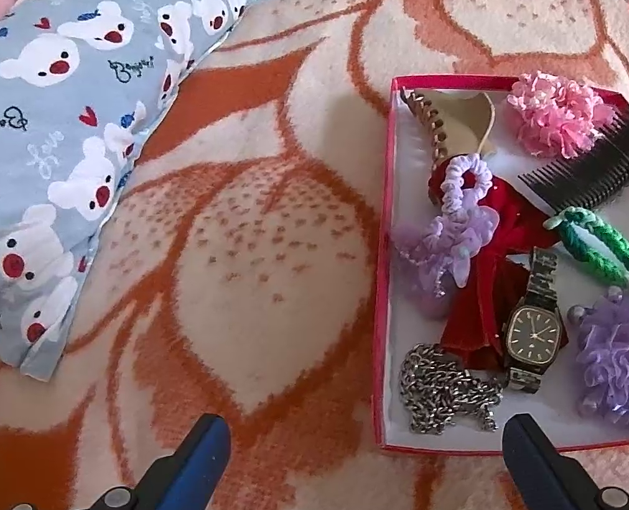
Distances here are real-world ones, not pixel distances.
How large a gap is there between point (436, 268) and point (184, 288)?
165 mm

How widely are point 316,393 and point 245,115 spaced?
0.927 ft

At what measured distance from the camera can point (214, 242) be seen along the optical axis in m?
0.27

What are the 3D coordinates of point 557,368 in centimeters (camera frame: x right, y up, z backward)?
(12.2, -5.4, -15.9)

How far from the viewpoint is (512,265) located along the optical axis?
0.19 meters

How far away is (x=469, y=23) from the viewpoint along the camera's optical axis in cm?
35.8

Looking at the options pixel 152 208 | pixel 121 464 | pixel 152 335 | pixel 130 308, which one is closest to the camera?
pixel 121 464

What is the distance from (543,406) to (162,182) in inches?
13.40

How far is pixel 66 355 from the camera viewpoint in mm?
251

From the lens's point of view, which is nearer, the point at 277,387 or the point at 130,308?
the point at 277,387

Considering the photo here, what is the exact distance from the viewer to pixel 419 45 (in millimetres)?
353

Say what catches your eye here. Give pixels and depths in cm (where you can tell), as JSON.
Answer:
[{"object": "dark comb", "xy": [589, 172], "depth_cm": 21.4}, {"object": "wristwatch", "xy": [534, 328], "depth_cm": 15.9}, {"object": "shallow red-rimmed box", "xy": [379, 255], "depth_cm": 20.4}, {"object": "silver chain", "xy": [445, 389]}]

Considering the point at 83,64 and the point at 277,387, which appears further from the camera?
the point at 83,64

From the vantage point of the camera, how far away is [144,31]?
1.055ft

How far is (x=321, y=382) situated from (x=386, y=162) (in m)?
0.14

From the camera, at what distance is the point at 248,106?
0.37 m

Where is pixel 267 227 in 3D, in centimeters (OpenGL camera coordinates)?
(-3.2, 1.9, -26.2)

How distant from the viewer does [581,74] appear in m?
0.29
